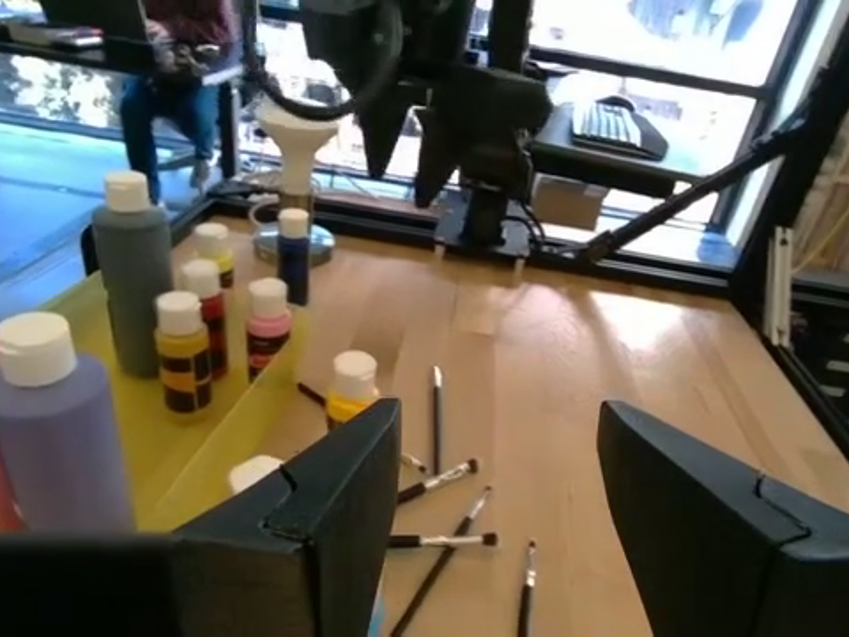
fingertip-to-grey bottle @ <135, 266> distance (metres):
0.393
